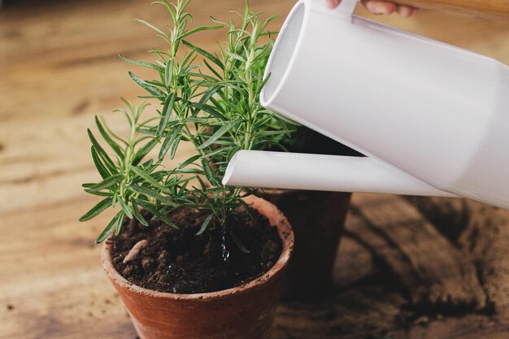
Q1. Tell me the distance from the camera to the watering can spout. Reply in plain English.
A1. I'd estimate 56.1 cm.

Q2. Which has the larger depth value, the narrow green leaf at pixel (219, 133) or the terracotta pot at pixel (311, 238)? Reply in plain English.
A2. The terracotta pot is more distant.

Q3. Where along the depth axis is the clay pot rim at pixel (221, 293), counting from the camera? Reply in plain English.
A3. Around 56.1 cm.

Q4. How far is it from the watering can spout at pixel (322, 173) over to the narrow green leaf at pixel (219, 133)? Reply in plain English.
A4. I'd say 6.6 cm.

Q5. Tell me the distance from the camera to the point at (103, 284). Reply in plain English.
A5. Roughly 73.4 cm.

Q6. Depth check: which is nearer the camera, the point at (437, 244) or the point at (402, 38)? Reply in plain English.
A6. It looks like the point at (402, 38) is nearer.

